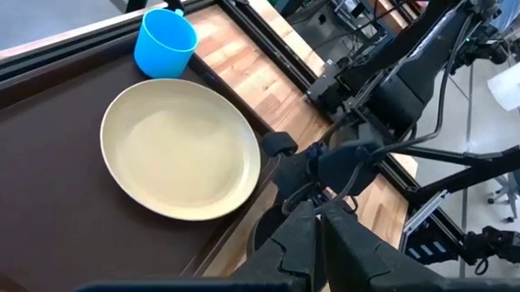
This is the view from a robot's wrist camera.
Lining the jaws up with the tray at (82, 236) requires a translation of 278 mm to the left and 154 mm down.
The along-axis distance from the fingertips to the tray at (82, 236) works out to 219 mm.
